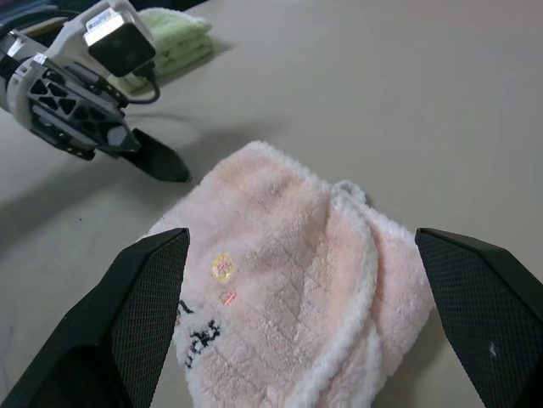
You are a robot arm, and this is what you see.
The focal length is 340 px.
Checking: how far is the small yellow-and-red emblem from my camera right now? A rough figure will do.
Close to 8 inches.
